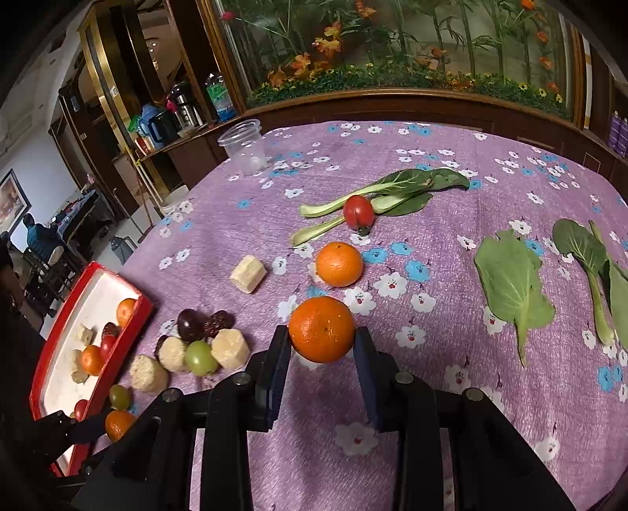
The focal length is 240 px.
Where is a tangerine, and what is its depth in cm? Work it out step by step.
Position in the image: (321, 327)
Endpoints: (313, 297), (331, 361)
Apparent span = sqrt((331 - 313)**2 + (361 - 297)**2) = 66 px
Physical span ~ 3.2 cm
Depth = focal length * physical span / apparent span = 240 * 3.2 / 66 = 11.6 cm
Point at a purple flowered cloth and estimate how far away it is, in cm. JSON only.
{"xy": [419, 298], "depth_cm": 17.0}
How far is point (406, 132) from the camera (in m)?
0.378
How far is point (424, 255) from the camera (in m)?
0.194
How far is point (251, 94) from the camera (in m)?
1.056
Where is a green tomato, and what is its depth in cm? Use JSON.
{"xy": [199, 359], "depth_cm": 15.5}
